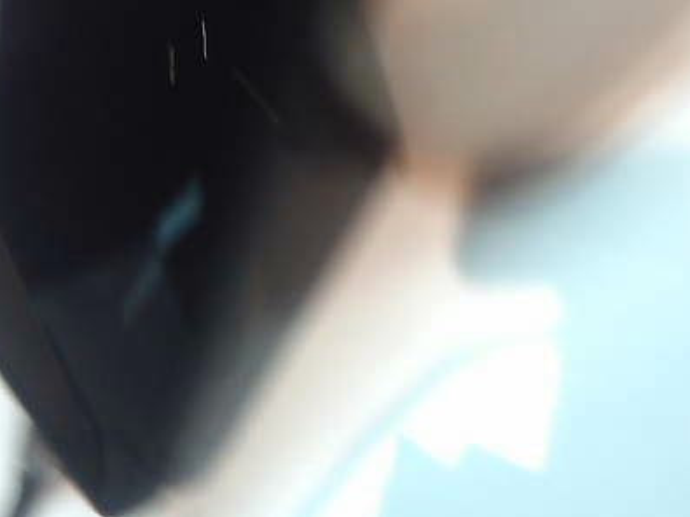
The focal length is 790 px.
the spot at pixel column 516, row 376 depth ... 15.5 centimetres
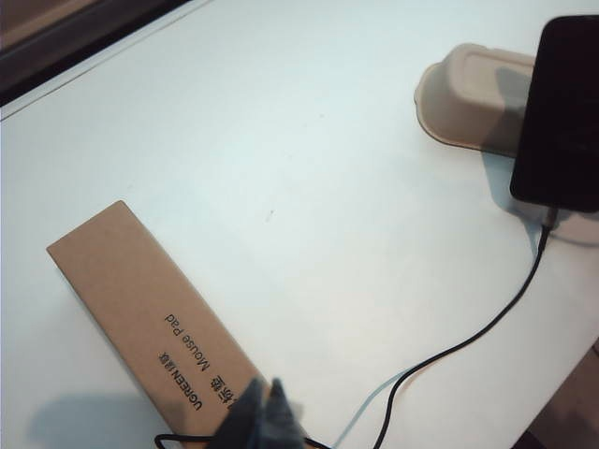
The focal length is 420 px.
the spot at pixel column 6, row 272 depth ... 38.0 centimetres
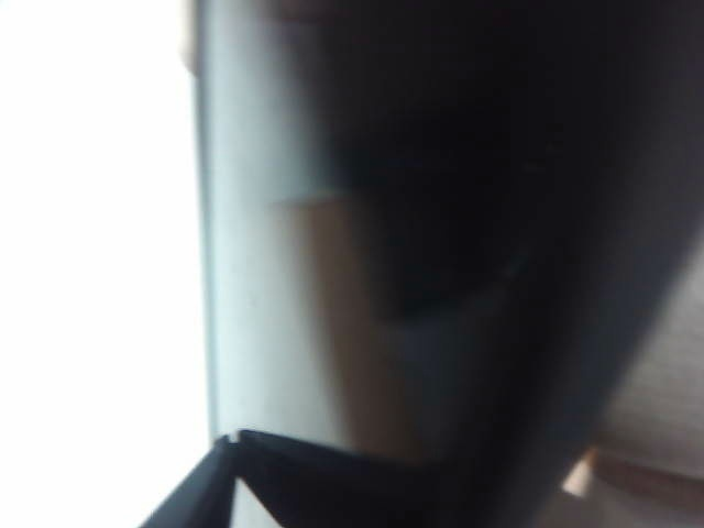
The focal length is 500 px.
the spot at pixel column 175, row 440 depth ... 16.3 centimetres
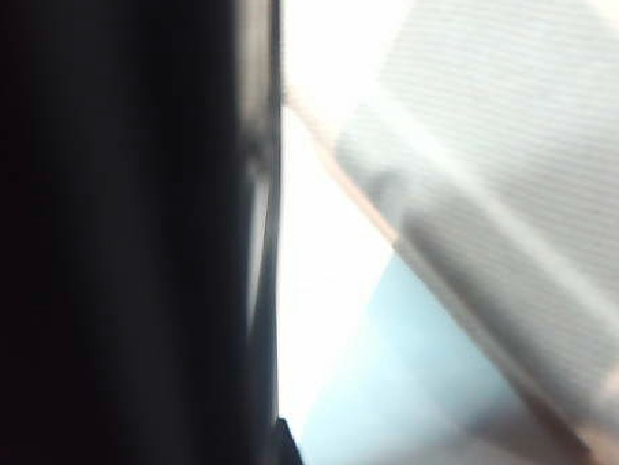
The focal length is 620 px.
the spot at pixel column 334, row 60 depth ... 20.9 centimetres
